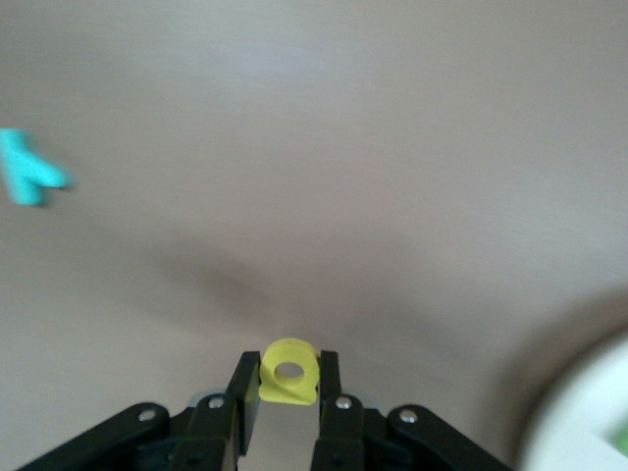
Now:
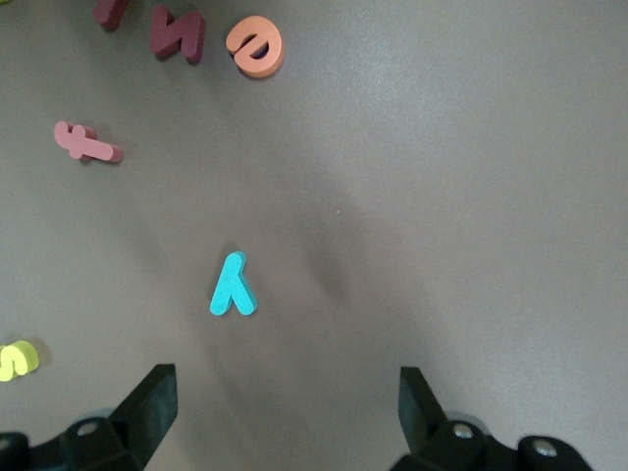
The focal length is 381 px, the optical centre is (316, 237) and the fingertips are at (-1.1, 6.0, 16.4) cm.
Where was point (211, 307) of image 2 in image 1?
[18, 200]
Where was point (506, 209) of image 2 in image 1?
out of view
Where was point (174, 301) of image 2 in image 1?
out of view
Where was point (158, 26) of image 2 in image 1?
out of view
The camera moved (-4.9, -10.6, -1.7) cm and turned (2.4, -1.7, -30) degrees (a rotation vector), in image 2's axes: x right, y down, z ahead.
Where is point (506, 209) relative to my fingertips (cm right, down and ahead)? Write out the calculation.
Same point in image 1: out of view, so can't triangulate
Depth by eye: about 18.7 cm
Right of the camera = (x - centre x) * depth / focal length = (506 - 316) * 18.7 / 381 = 9.3 cm
Down from the camera = (y - centre y) * depth / focal length = (209 - 237) * 18.7 / 381 = -1.4 cm
Offset = (right, down, depth) - fingertips = (9.3, -1.4, 18.7) - (-1.1, 6.0, 16.4) = (10.4, -7.4, 2.3) cm
Between the fingers? no
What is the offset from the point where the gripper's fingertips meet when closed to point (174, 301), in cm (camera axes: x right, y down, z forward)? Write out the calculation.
Same point in image 1: out of view, so can't triangulate
Depth by eye: about 21.0 cm
Right of the camera = (x - centre x) * depth / focal length = (174 - 316) * 21.0 / 381 = -7.8 cm
Down from the camera = (y - centre y) * depth / focal length = (301 - 237) * 21.0 / 381 = 3.5 cm
Offset = (right, down, depth) - fingertips = (-7.8, 3.5, 21.0) - (-1.1, 6.0, 16.4) = (-6.7, -2.5, 4.6) cm
Between the fingers? no
